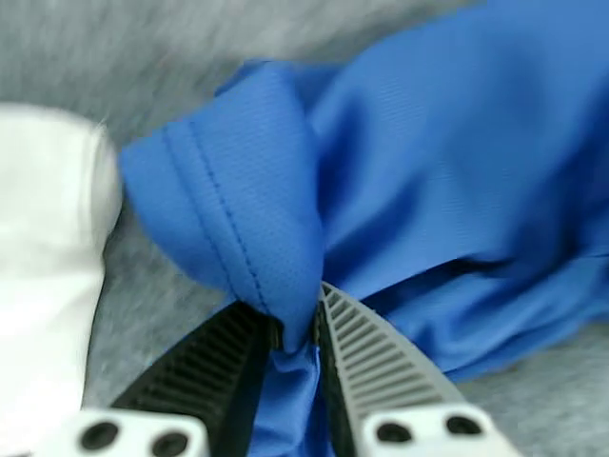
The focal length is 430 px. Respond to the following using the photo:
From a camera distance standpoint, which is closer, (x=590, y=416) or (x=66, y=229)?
(x=66, y=229)

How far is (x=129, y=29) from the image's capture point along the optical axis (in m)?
0.151

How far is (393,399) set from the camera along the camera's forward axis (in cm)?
8.2

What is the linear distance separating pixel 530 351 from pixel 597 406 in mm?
51

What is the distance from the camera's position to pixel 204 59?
15.3 centimetres

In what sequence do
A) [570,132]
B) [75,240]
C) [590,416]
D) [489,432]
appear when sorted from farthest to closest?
[590,416], [75,240], [570,132], [489,432]

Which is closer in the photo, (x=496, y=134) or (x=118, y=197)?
(x=496, y=134)

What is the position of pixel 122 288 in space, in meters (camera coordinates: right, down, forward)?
(-0.074, 0.024, 0.175)

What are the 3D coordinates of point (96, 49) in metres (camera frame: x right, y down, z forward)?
(-0.073, -0.063, 0.153)

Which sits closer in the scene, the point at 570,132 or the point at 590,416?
the point at 570,132

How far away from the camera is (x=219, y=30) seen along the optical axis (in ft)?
0.493

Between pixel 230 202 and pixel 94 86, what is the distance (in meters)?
0.088

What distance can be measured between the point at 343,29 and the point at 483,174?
70 millimetres

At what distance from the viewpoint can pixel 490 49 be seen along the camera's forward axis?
5.45 inches

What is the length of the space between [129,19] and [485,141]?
12.9 cm

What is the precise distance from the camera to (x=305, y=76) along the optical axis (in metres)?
0.148

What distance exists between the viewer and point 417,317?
6.07 inches

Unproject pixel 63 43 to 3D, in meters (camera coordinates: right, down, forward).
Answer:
(-0.085, -0.066, 0.152)

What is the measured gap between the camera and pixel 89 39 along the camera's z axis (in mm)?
152

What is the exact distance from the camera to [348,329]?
0.345 ft

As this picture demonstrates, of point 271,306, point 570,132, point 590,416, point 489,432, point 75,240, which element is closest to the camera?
point 489,432

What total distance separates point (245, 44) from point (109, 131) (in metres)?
0.060

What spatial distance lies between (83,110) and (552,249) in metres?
0.178
